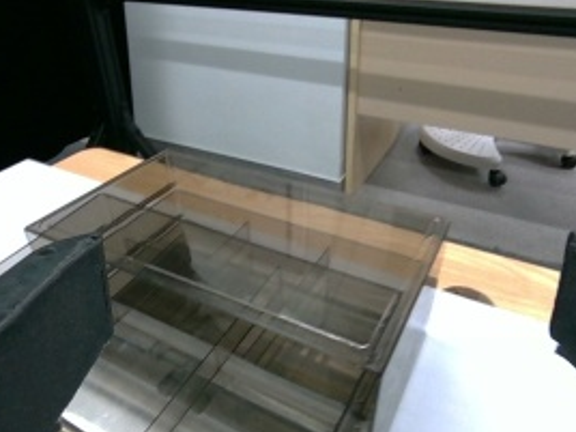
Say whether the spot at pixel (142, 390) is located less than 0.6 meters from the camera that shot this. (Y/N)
Y
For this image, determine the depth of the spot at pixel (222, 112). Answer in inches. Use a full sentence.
In this image, the depth of the spot at pixel (222, 112) is roughly 64.5 inches.
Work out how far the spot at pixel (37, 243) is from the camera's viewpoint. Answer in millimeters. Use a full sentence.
From the viewpoint of this photo, the spot at pixel (37, 243) is 288 millimeters away.
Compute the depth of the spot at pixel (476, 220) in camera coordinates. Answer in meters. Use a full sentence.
From where the picture was taken, the spot at pixel (476, 220) is about 1.488 meters away.
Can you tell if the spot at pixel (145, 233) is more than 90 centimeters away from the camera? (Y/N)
N
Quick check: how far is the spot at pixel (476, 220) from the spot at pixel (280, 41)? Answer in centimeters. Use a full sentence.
A string stretched from the spot at pixel (476, 220) to the spot at pixel (280, 41) would measure 83.0 centimeters.
